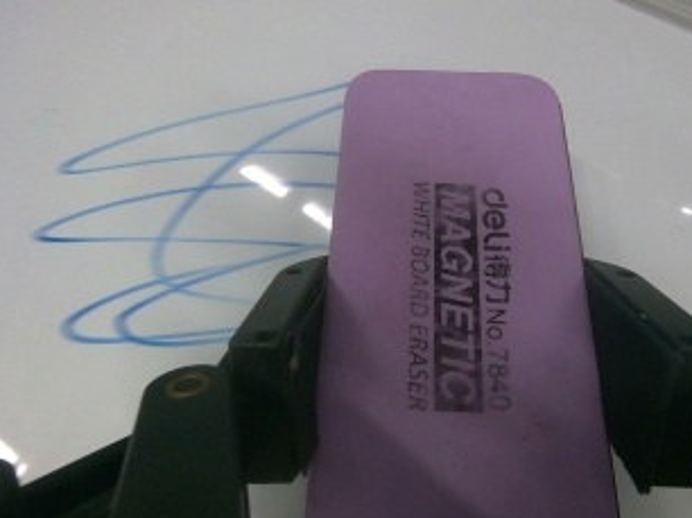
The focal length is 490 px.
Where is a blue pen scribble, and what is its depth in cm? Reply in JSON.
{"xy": [170, 283], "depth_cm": 12.2}
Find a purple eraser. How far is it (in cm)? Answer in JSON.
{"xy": [462, 458], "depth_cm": 7.4}
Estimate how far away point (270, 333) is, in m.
0.067
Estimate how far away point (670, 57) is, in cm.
16.0
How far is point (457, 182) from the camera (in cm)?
8.9
